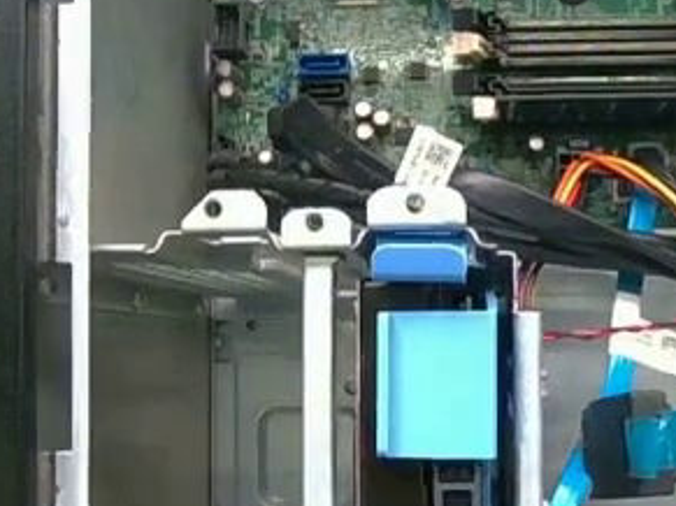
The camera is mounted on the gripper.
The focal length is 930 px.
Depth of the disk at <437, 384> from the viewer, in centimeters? Maybe 15.9cm.
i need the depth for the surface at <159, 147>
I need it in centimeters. It's 26.2cm away.
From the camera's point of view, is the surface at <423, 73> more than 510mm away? no
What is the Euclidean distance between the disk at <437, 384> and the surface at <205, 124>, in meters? Roughly 0.174m.
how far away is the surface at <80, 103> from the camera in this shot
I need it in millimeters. Around 164mm.
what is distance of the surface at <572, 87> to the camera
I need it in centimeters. 29.2cm from the camera.
